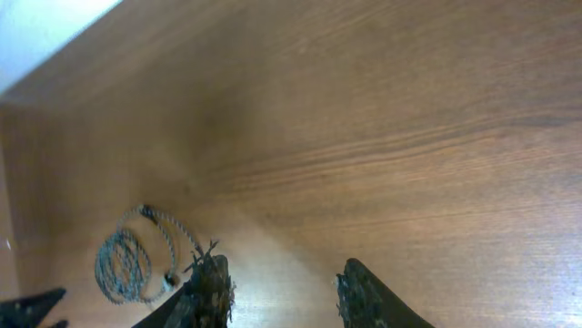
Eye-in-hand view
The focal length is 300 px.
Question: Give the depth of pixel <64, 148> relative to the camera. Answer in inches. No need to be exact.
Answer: About 27 inches

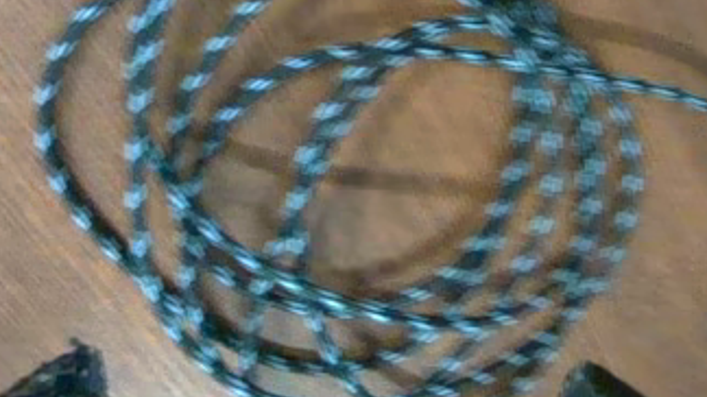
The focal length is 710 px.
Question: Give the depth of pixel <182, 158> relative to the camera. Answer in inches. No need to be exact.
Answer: About 7 inches

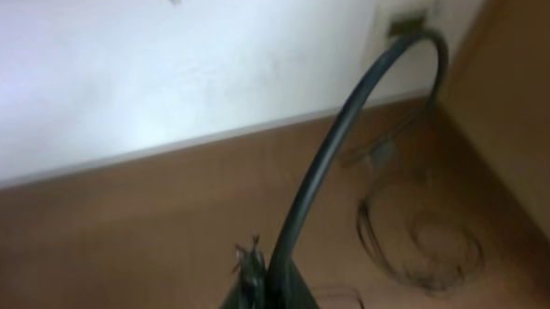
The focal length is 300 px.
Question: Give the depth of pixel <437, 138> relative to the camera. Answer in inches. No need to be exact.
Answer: About 28 inches

